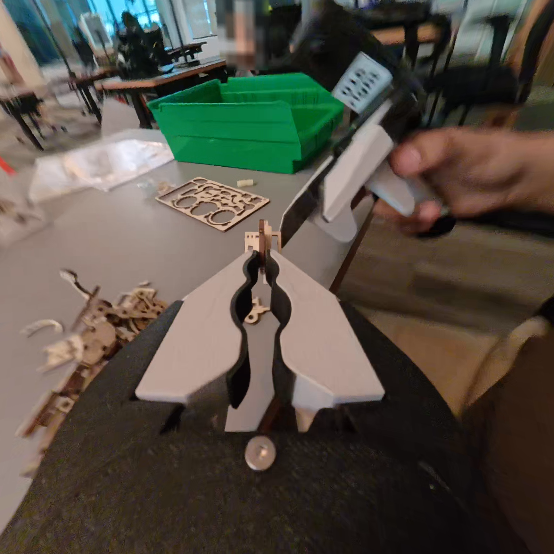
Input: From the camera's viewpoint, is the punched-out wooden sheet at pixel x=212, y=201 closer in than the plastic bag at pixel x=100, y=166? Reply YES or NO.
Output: YES.
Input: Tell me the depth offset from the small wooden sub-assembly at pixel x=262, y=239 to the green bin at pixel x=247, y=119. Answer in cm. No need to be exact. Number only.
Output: 23
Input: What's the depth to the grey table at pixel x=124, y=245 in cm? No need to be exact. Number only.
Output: 32
